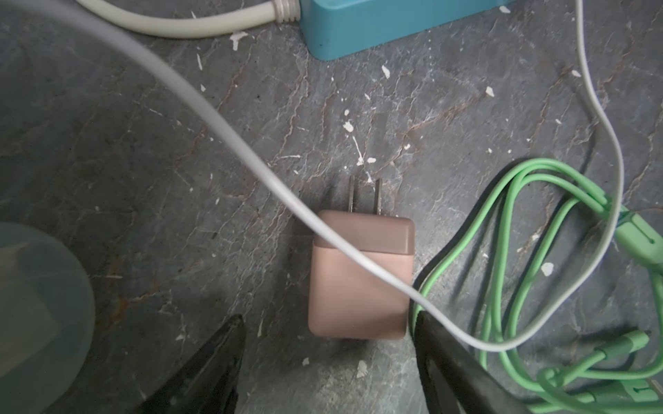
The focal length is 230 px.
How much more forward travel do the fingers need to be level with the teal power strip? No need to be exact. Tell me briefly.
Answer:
About 7 centimetres, forward only.
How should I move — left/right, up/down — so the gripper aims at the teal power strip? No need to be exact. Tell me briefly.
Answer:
1 centimetre right and 11 centimetres up, then it's aligned.
